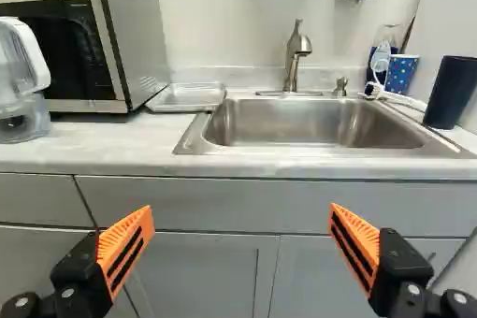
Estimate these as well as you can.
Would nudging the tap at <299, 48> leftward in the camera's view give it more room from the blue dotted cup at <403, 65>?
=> Yes
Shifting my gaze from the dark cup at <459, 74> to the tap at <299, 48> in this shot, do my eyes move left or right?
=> Left
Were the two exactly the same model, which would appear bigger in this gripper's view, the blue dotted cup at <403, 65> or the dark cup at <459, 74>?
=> The dark cup
